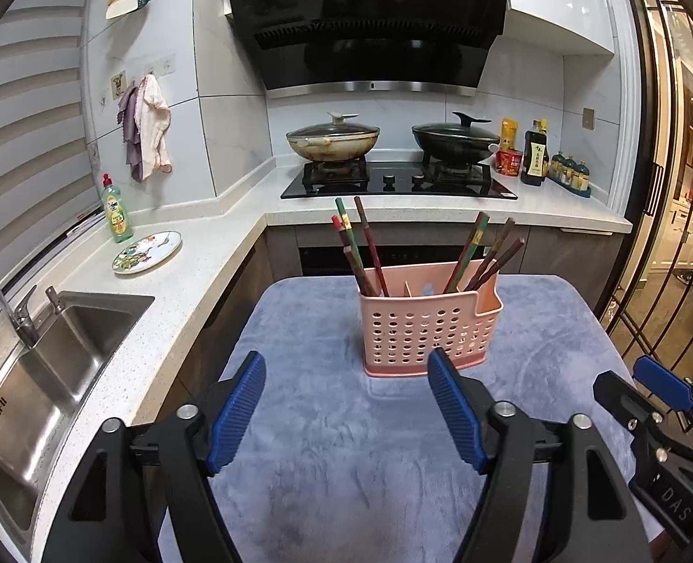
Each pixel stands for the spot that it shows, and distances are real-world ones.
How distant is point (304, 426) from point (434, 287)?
250mm

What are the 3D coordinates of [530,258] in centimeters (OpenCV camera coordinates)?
(60.6, -7.3, 80.5)

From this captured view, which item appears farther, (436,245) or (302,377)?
(436,245)

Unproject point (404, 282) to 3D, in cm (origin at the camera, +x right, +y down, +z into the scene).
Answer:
(7.5, 0.1, 37.1)

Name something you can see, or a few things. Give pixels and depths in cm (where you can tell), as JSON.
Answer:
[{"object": "steel sink", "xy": [40, 365]}, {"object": "green soap bottle", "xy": [117, 211], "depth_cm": 65.9}, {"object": "white kitchen counter", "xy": [190, 258], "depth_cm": 57.8}, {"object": "decorated plate", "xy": [147, 252], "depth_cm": 59.7}, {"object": "hob", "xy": [398, 183], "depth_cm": 89.6}, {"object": "pink perforated utensil basket", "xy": [430, 328], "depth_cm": 33.6}]

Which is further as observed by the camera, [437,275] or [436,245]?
[436,245]

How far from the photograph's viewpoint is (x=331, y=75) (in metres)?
0.937

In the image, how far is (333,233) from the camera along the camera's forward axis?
801 millimetres

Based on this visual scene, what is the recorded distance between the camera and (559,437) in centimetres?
6.2

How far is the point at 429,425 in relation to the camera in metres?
0.321

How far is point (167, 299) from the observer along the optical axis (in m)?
0.457

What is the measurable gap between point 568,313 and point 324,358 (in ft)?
1.559

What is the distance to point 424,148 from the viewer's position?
35.39 inches

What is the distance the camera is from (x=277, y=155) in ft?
4.012

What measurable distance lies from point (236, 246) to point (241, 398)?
56.9cm

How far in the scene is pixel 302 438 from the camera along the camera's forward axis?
1.052 ft

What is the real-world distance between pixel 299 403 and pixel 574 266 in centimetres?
102.7

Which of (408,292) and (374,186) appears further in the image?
(374,186)
